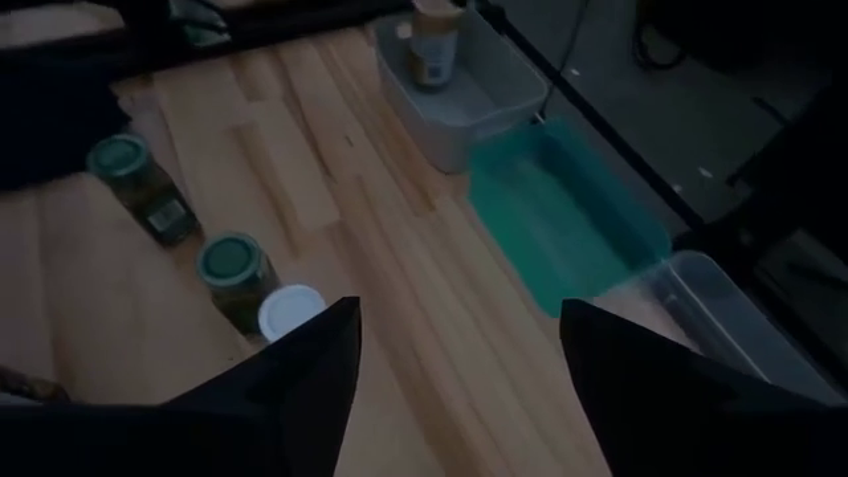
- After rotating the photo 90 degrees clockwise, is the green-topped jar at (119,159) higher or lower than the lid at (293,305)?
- higher
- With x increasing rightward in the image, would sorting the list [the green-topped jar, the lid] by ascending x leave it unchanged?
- yes
